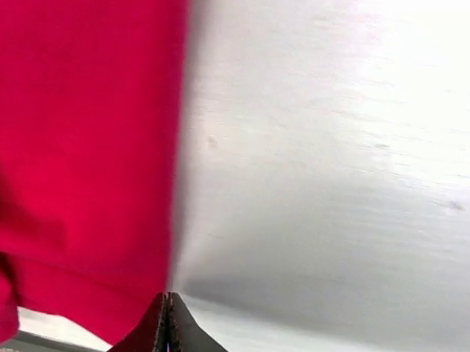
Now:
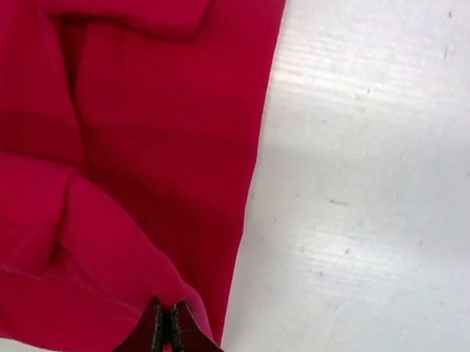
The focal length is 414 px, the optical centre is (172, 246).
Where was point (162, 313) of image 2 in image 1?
on the gripper
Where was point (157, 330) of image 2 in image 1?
on the gripper
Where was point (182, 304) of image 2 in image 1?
on the gripper
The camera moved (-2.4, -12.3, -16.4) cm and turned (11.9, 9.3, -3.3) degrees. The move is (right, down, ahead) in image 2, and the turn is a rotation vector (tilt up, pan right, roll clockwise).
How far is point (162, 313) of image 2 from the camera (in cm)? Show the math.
Match in image 1: it moves with the camera, so can't triangulate
Depth by eye ≈ 12.9 cm
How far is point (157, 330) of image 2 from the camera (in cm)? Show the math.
Match in image 1: it moves with the camera, so can't triangulate
Depth by eye ≈ 11.0 cm
